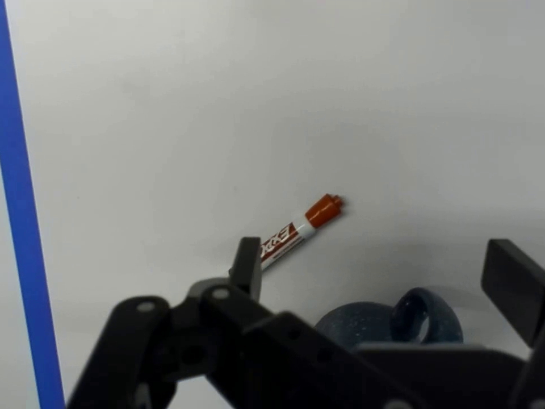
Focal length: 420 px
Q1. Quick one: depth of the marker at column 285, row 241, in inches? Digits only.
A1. 12.8

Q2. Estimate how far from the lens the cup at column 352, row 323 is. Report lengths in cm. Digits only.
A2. 29.9

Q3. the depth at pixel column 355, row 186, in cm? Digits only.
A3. 31.7

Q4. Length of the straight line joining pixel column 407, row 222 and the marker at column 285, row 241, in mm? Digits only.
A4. 96

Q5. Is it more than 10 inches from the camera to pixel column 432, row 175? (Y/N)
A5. Y

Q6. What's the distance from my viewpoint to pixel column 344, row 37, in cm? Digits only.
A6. 29.3

